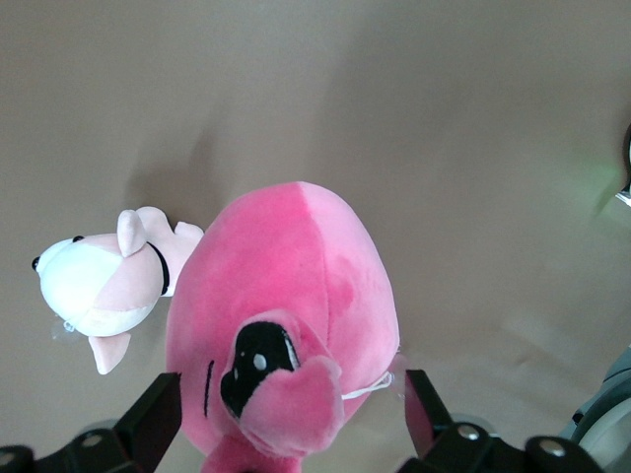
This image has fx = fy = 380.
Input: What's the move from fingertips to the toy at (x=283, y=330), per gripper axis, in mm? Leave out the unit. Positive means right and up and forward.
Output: [-2, 29, -23]
